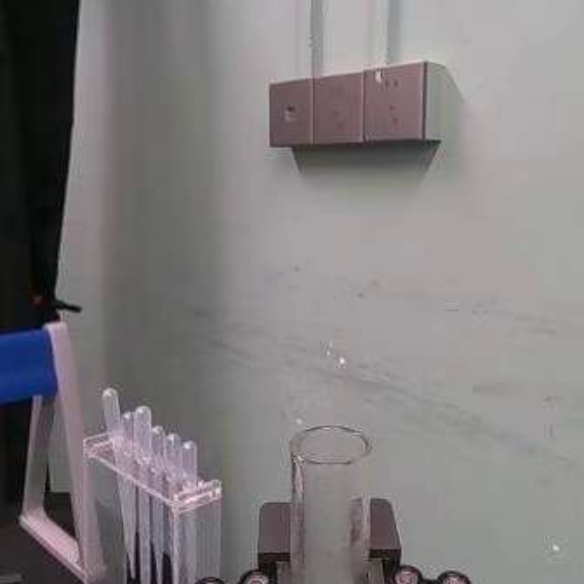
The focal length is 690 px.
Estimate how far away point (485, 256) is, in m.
0.75
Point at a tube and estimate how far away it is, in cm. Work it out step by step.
Location: (331, 501)
Endpoints: (291, 544), (367, 544)
Size in pixels = 367 - 291 = 76 px
Physical size: about 1.6 cm
Distance = focal length * physical size / size in pixels = 690 * 1.6 / 76 = 14.5 cm
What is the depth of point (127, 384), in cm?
139.5
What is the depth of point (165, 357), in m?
1.27
